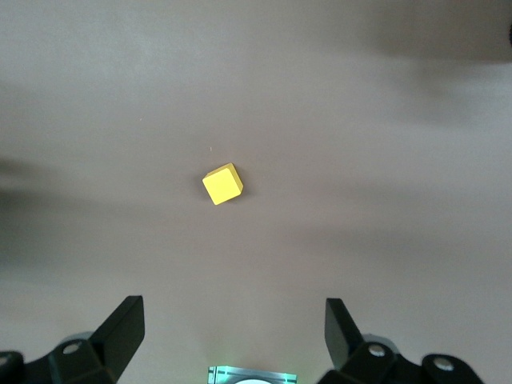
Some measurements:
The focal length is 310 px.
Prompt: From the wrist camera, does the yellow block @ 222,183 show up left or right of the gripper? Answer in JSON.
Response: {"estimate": "left"}

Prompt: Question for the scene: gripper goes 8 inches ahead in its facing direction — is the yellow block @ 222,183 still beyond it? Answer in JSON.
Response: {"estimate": true}

